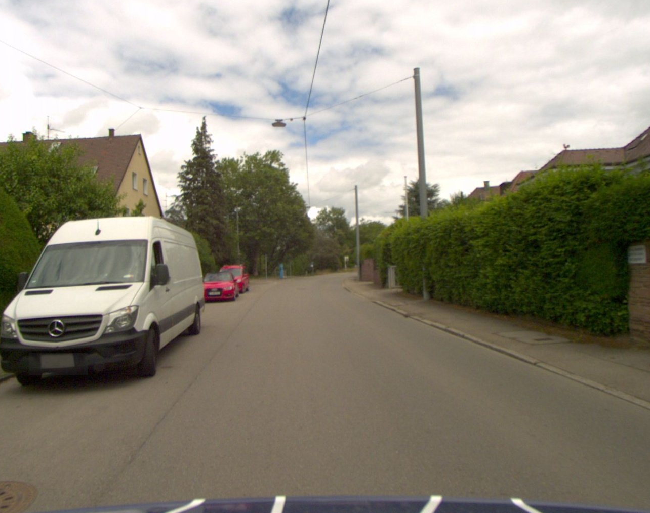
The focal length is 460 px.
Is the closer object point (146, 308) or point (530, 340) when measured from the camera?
point (146, 308)

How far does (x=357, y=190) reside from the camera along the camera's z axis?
44.9 m

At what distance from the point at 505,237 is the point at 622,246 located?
3.45 meters

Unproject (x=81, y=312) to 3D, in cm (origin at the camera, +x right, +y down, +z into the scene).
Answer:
(-323, 75, 575)

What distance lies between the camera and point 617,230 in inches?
311

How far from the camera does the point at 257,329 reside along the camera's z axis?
483 inches

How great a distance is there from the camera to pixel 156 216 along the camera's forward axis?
36.8 meters

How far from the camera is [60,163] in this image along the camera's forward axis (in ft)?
47.4

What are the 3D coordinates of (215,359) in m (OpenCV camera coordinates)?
(-2.08, 1.90, 8.29)

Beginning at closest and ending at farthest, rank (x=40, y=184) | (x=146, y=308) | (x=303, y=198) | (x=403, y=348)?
(x=146, y=308) → (x=403, y=348) → (x=40, y=184) → (x=303, y=198)

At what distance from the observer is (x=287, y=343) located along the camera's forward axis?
1003 cm

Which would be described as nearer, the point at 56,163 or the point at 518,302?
the point at 518,302

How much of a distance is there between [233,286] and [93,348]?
1610 cm

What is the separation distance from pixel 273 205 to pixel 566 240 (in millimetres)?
43859

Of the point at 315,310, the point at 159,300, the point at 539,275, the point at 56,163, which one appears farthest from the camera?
the point at 315,310

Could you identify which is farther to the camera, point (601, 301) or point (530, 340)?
point (530, 340)

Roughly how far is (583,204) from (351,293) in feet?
65.9

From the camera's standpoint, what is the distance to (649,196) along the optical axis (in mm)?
7581

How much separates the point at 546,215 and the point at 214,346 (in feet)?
24.2

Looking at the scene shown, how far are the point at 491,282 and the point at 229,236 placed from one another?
31.1 metres

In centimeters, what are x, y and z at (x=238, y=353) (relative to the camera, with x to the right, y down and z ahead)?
(-174, 191, 883)

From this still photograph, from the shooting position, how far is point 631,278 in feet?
26.5

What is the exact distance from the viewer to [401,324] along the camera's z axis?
13.6m
